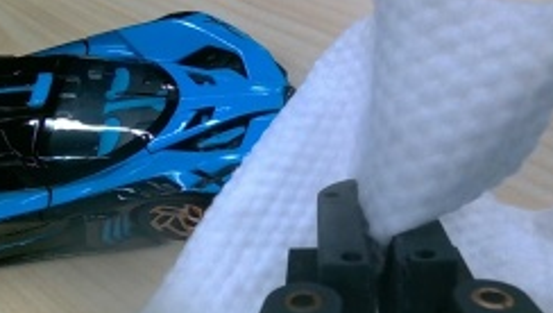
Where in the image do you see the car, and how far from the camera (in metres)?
[71,134], 0.132 metres

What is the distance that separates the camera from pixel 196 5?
0.200 m

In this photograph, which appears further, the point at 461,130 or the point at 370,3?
the point at 370,3

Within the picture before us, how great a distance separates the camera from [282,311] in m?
0.064

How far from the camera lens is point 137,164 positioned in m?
0.127

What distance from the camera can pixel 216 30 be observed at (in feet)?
0.494

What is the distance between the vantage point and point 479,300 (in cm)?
6.4

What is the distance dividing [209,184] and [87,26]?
0.119 m

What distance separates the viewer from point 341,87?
0.358 ft

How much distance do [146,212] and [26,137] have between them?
36mm

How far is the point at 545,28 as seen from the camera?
76mm

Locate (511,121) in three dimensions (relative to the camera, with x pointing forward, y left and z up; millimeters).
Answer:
(80, -40, 6)

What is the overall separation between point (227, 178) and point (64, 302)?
0.191 ft

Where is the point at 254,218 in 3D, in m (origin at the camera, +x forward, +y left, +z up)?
(0.095, 0.004, -0.012)

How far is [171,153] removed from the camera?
12.8 cm

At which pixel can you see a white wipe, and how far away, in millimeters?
[456,91], 81 millimeters

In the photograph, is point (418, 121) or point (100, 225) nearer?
point (418, 121)

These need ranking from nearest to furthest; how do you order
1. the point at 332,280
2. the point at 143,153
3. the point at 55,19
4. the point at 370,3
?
1. the point at 332,280
2. the point at 143,153
3. the point at 370,3
4. the point at 55,19

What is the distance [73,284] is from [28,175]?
32mm
